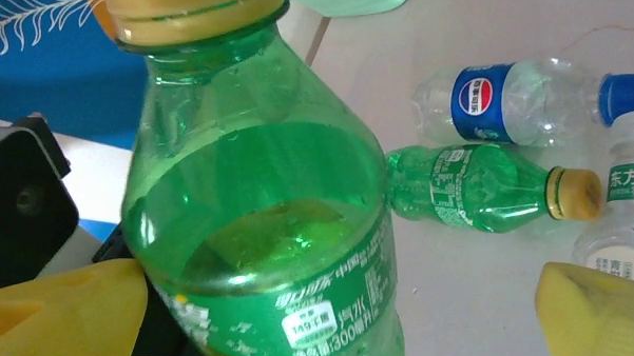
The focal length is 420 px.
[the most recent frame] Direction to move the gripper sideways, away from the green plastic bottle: left.
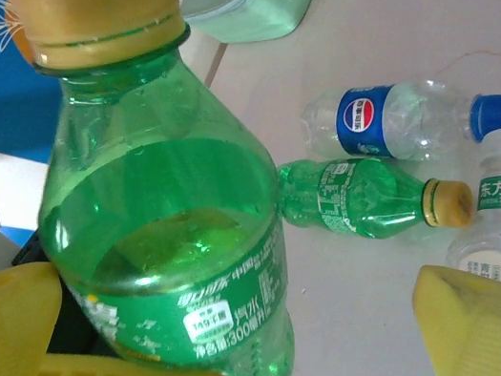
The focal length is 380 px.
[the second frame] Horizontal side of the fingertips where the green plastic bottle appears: right
